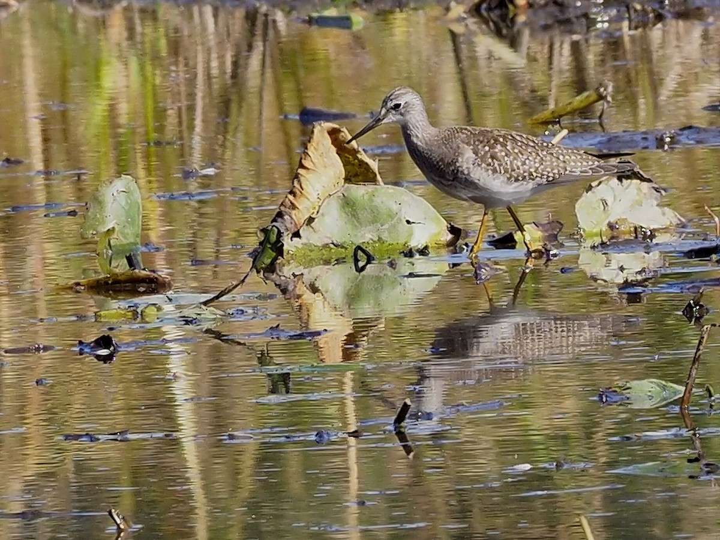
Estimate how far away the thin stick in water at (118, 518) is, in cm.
744.1
